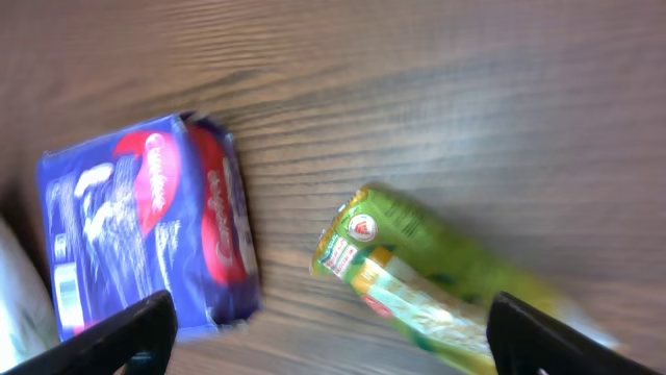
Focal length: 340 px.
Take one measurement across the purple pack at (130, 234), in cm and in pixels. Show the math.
Actual size ~ 12.5 cm
Edge pixels: (48, 249), (245, 214)
Apparent size = sqrt((245 - 48)**2 + (249 - 214)**2) = 200 px
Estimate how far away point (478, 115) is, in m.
0.193
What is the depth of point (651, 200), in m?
0.168
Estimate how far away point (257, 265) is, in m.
0.229
